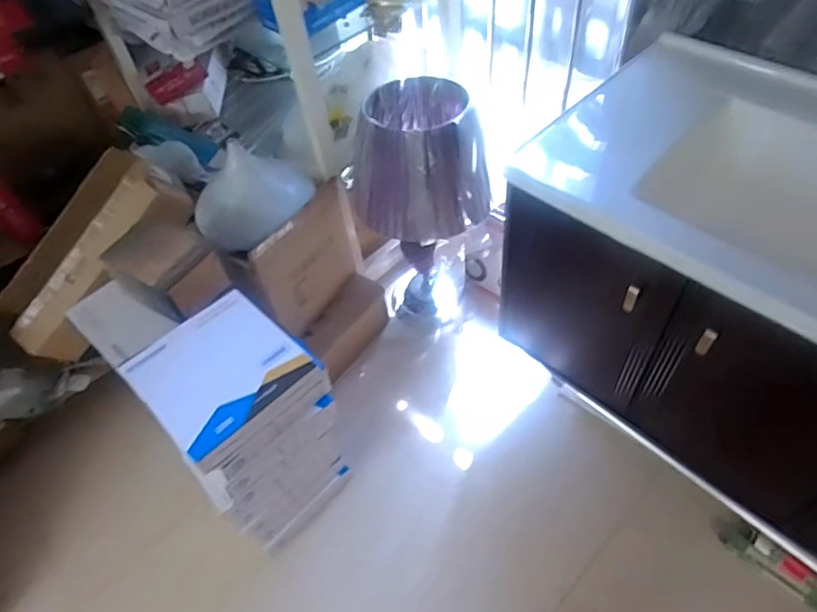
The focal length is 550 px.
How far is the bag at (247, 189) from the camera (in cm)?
130.5
